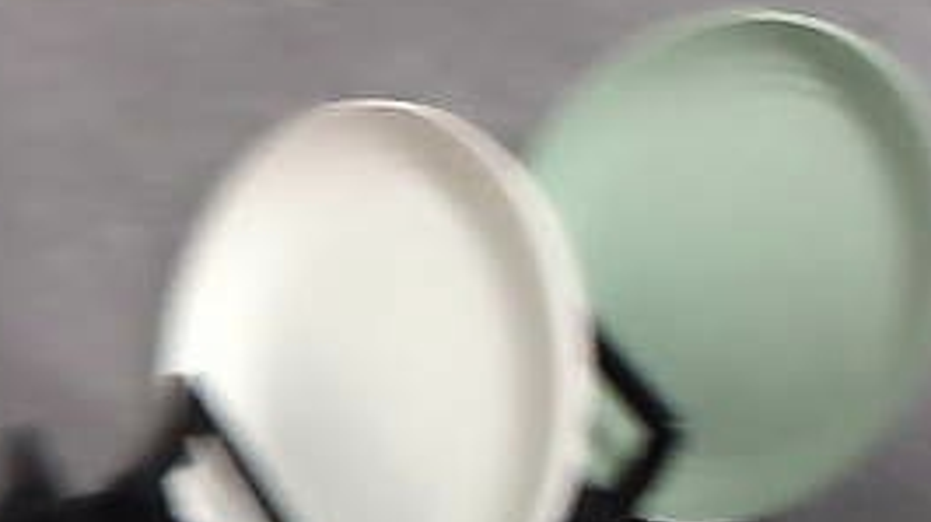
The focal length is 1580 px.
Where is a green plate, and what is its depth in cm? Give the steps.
Location: (747, 173)
Edges: (698, 20), (839, 471)
Apparent size = sqrt((839 - 698)^2 + (471 - 20)^2) = 473 px
True size: about 18.6 cm
Distance = focal length * true size / apparent size = 1580 * 18.6 / 473 = 62.1 cm
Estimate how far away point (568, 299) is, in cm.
48.0
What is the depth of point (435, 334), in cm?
55.4
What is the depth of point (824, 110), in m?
0.60
